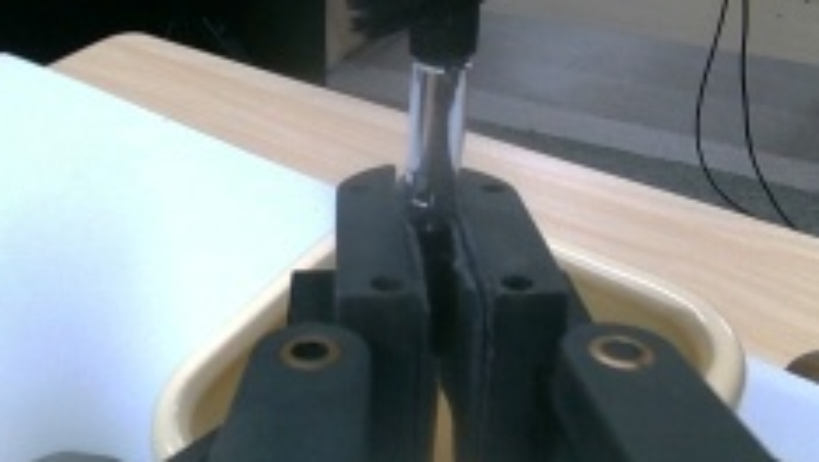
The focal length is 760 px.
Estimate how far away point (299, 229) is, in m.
0.342
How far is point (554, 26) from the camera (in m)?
1.473
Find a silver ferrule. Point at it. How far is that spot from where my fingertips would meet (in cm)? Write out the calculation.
Where the fingertips would meet: at (412, 227), depth: about 11.2 cm
Silver ferrule: at (439, 82), depth: about 9.0 cm
Forward = object depth - fingertip depth = 9.0 - 11.2 = -2.2 cm
Right of the fingertips: about 0.1 cm
Down from the fingertips: about -1.8 cm
Total distance = sqrt(forward^2 + right^2 + down^2) = sqrt((-2.2)^2 + 0.1^2 + (-1.8)^2) = 2.8 cm
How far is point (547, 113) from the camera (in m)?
1.613
